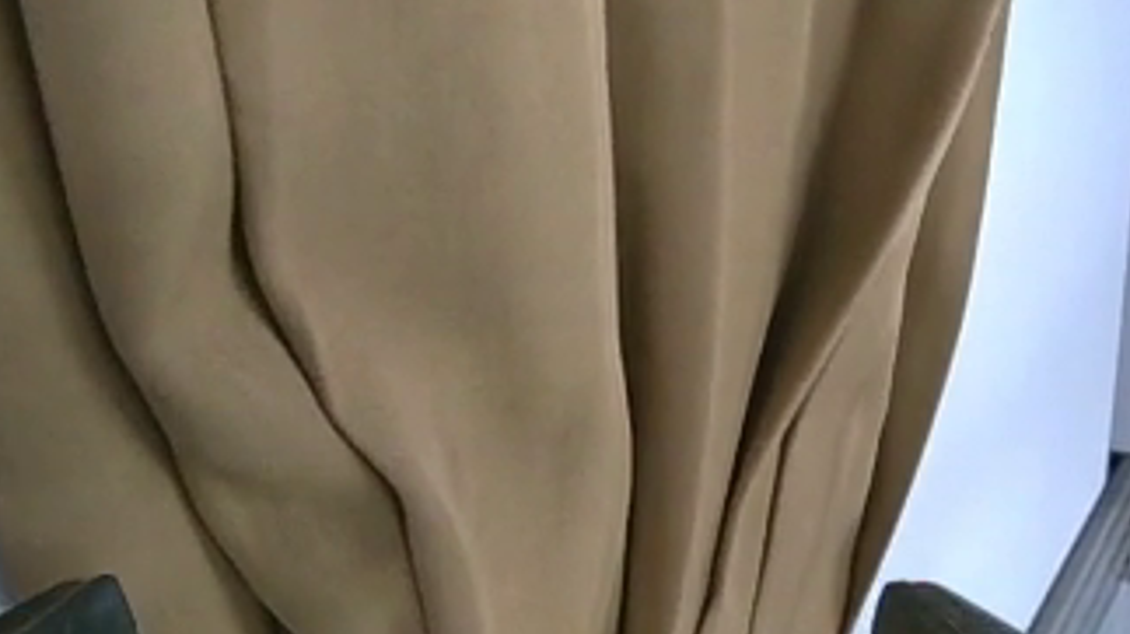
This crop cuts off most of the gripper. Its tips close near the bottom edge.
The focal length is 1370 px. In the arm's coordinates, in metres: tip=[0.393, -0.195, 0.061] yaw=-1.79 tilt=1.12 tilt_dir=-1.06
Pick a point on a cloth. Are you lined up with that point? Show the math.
Cloth: at (390, 54)
Where the gripper would land, going straight down: (253, 551)
Gap right in the picture ≈ 0.013 m
Gap up in the picture ≈ 0.059 m
Picture right, in the arm's axes = (cos(yaw), sin(yaw)) = (cos(-1.79), sin(-1.79)) = (-0.217, -0.976)
Picture up, in the arm's axes = (-sin(yaw), cos(yaw)) = (0.976, -0.217)
Move = gap right × picture right + gap up × picture up = 0.013 × (-0.217, -0.976) + 0.059 × (0.976, -0.217) = (0.055, -0.025) m
Target = tip + move = (0.393, -0.195) + (0.055, -0.025) = (0.448, -0.220) m
Length of the move = √(0.055² + (-0.025)²) = 0.060 m
Lined up (within 0.02 m)? 0.060 ≥ 0.02, so no
